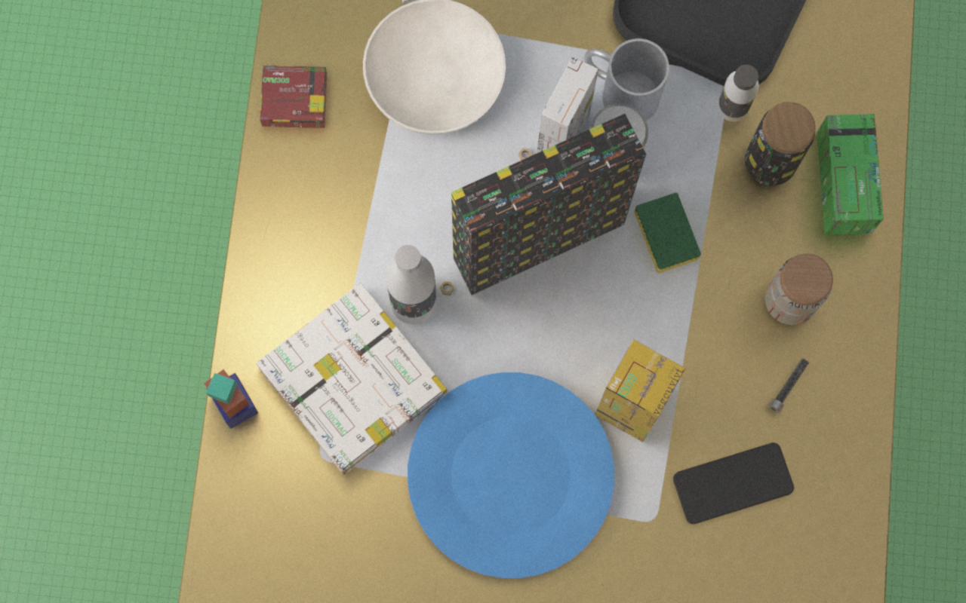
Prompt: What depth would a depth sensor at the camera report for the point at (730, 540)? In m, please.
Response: About 2.3 m.

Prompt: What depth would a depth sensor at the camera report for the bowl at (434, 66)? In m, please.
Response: About 2.4 m.

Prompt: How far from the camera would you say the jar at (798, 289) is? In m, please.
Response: About 2.2 m.

